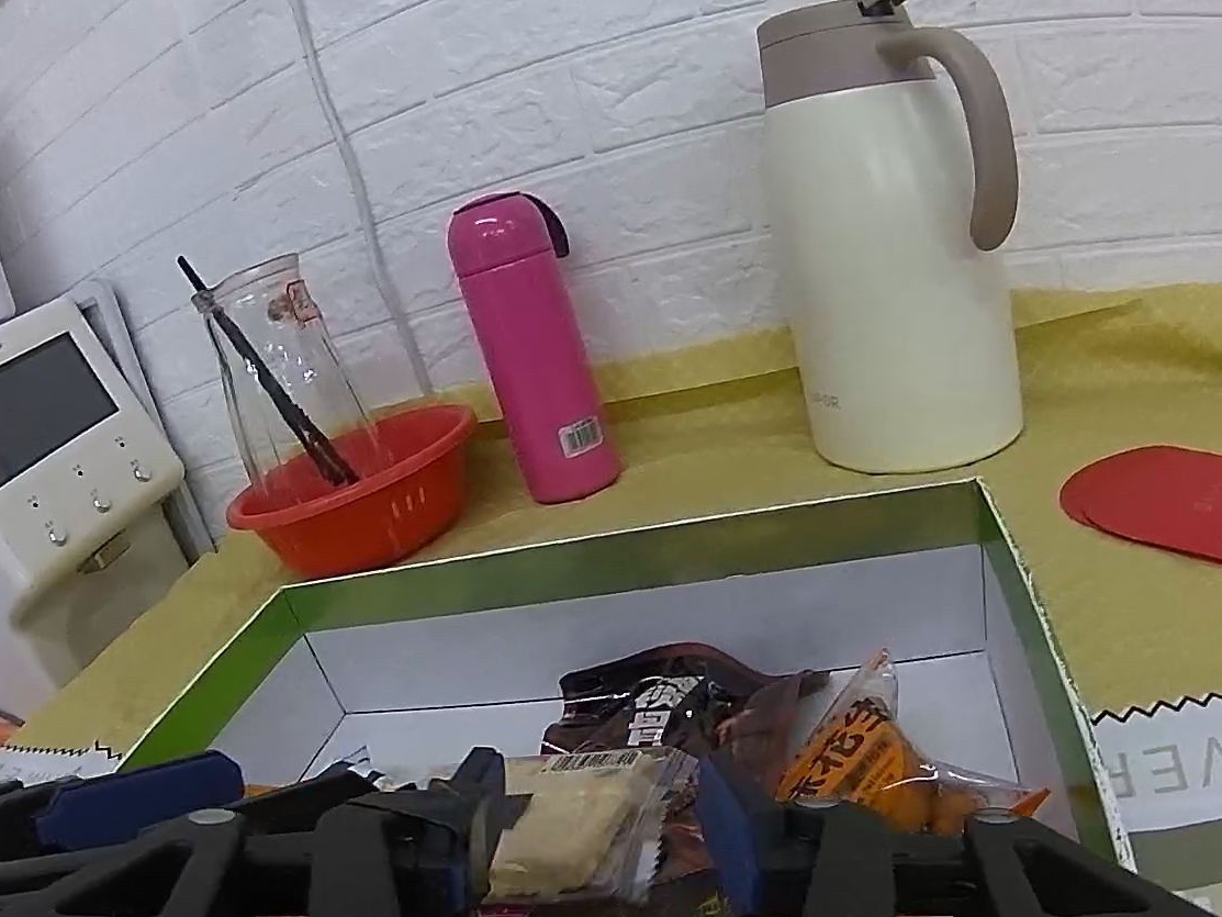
After the cream thermos jug @ [890, 203] and the pink bottle @ [506, 243] trade places, the pink bottle @ [506, 243] ends up on which side of where it started in the image, left or right? right
If this photo were turned upside down, would the pink bottle @ [506, 243] show up to the left or right of the cream thermos jug @ [890, 203]? right
